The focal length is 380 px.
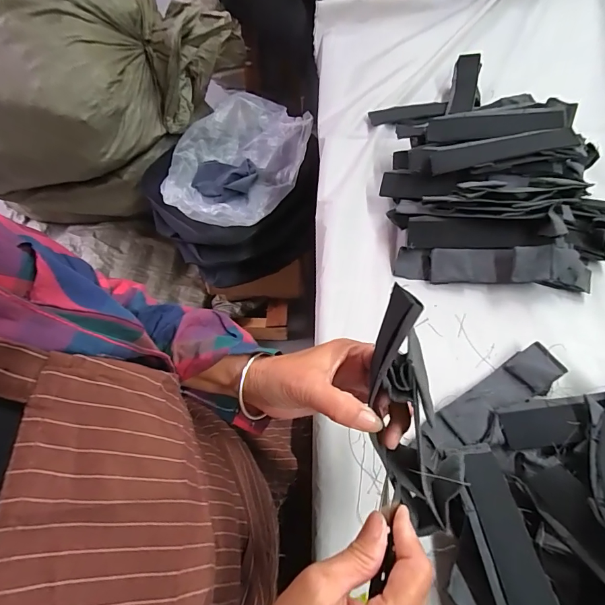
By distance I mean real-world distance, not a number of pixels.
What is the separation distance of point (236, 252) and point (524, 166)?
63.9 cm

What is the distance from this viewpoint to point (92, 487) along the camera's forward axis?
18.6 centimetres

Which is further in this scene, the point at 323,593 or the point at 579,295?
the point at 579,295

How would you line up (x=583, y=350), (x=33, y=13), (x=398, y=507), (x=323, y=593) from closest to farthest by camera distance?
(x=323, y=593), (x=398, y=507), (x=583, y=350), (x=33, y=13)

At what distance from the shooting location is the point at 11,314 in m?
0.185

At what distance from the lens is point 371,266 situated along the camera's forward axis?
21.76 inches

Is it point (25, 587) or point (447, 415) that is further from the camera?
point (447, 415)

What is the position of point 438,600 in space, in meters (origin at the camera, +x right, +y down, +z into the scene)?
(0.126, 0.275, 0.347)

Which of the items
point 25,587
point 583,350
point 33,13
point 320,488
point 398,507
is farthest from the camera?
point 33,13

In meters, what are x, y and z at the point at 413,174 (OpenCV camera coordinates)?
(0.163, -0.189, 0.554)

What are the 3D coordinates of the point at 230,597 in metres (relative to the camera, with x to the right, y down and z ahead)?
(-0.058, 0.237, 0.302)

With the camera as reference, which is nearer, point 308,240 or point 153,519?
point 153,519

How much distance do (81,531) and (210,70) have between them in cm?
117.4

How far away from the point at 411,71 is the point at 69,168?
855 millimetres

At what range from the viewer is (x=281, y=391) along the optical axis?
27.1 cm

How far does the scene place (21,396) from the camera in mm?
174

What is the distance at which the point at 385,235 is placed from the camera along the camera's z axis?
22.40 inches

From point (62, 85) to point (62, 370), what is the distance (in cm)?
93.9

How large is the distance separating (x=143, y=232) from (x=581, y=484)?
1.401m

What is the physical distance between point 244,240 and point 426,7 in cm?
71.1

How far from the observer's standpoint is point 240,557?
0.334 metres

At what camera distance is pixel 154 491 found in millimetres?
213

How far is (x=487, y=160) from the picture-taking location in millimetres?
504
